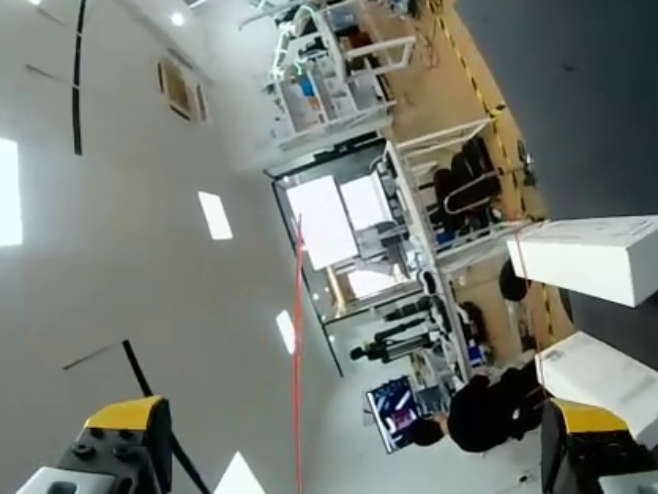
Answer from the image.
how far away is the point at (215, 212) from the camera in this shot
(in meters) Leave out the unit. 3.89
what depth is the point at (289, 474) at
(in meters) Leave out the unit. 3.03
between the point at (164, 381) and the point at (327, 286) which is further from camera point at (327, 286)
